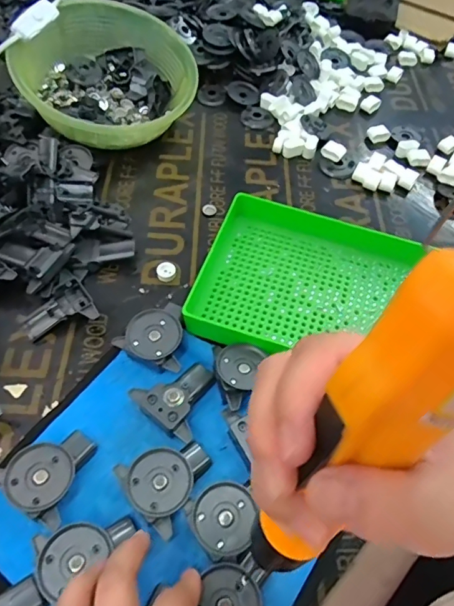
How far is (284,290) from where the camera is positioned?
42.8 cm

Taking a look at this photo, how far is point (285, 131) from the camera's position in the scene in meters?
0.55

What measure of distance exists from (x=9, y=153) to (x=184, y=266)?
0.23m

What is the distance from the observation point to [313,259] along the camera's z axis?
447 millimetres

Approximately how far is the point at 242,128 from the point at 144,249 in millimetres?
218

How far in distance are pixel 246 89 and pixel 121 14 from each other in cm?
16.9

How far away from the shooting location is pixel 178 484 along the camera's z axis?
323 mm

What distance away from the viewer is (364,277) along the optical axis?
0.44m

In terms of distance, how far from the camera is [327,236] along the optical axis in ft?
1.49

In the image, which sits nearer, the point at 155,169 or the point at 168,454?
the point at 168,454

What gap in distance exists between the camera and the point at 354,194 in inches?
19.99

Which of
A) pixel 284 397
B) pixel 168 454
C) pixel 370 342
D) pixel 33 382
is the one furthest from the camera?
pixel 33 382

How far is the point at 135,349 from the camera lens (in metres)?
0.37

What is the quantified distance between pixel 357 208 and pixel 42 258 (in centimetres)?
31.9

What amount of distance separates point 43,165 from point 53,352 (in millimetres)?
196

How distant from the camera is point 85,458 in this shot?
0.34 m

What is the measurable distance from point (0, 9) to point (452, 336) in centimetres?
77.4

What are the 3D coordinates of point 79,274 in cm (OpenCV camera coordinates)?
(-13.4, -2.6, 43.5)

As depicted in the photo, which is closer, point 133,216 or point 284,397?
point 284,397

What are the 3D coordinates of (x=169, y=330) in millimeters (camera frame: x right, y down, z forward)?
(-46, 22, 382)

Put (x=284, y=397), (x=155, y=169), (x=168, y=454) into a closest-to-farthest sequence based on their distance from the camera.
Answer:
1. (x=284, y=397)
2. (x=168, y=454)
3. (x=155, y=169)

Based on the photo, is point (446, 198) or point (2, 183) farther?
point (446, 198)

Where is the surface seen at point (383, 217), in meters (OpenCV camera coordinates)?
(0.169, -0.092, 0.499)
